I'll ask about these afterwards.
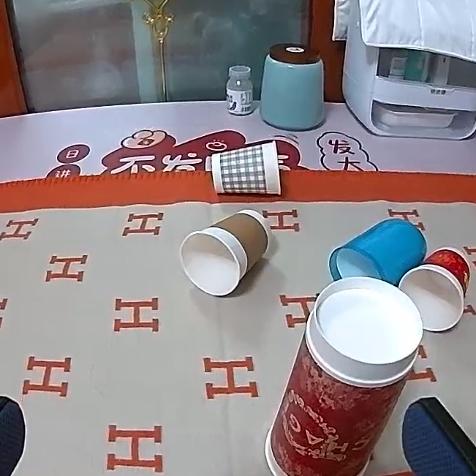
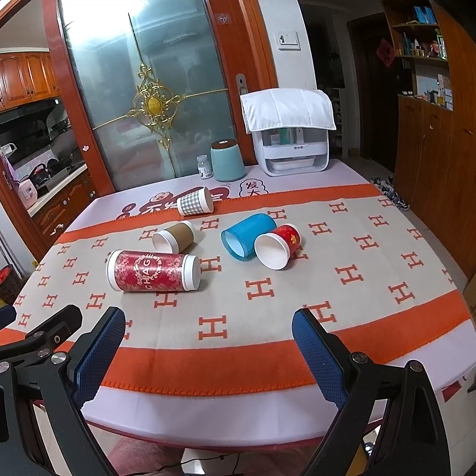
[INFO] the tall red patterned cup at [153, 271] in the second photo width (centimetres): 7.6
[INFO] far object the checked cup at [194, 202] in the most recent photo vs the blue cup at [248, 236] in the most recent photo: checked cup
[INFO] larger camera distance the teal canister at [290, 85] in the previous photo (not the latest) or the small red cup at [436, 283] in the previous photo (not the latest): teal canister
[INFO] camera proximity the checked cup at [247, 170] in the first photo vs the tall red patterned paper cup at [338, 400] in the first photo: tall red patterned paper cup
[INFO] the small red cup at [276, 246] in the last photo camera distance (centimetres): 40.2
